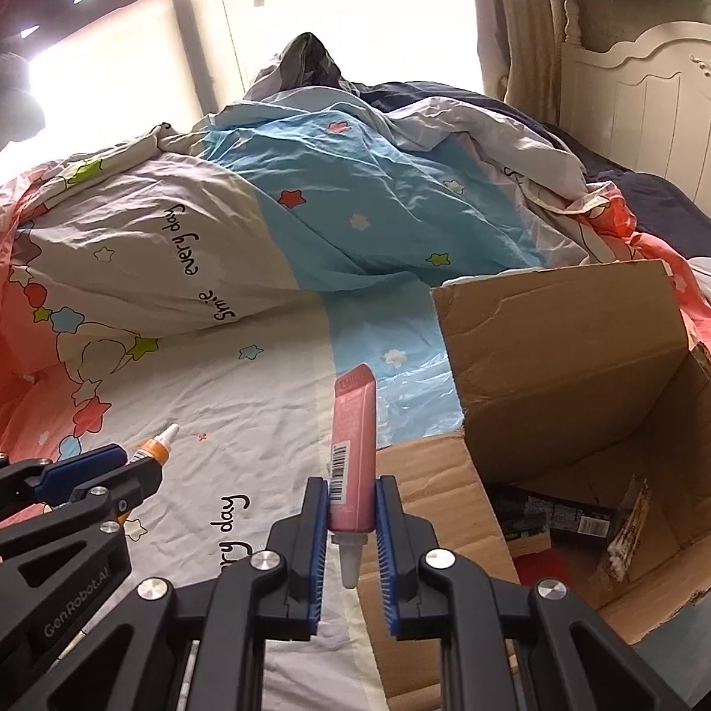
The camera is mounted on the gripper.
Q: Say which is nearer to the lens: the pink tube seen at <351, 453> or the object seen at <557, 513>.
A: The pink tube
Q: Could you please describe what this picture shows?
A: A gripper holds a pink tube above a bed with colourful star-patterned bedding, beside an open cardboard box with a few items inside.
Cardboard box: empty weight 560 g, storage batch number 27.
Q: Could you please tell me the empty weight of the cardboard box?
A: The cardboard box has an empty weight of 560 g.
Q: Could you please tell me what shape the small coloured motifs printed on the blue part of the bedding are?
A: They are star-shaped.
